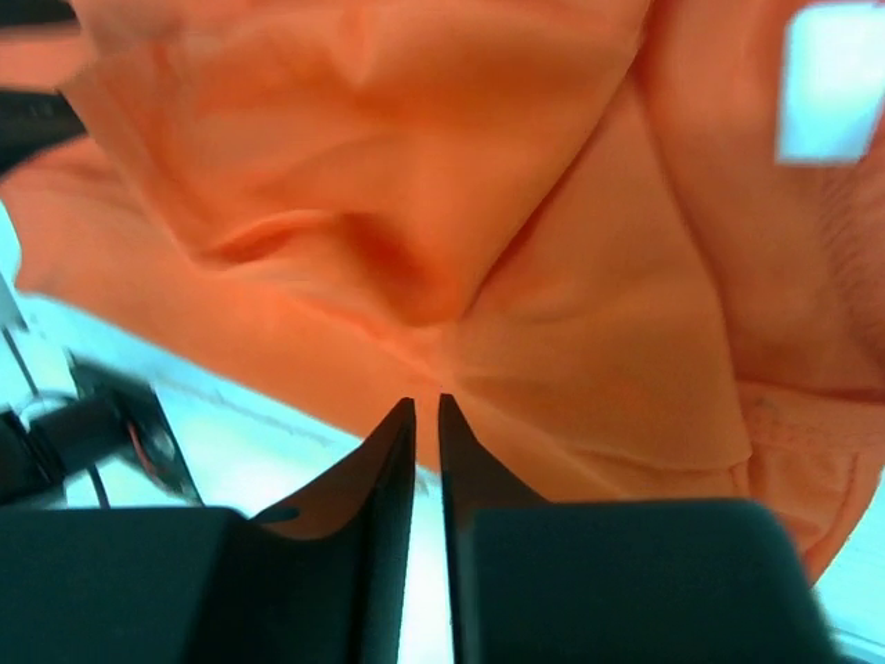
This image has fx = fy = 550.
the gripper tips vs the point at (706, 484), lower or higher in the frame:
higher
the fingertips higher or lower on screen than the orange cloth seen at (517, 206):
lower
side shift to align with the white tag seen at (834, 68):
right: 7.5 cm
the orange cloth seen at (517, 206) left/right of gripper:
right
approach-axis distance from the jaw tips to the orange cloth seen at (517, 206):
3.7 cm
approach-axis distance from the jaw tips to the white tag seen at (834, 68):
1.7 cm
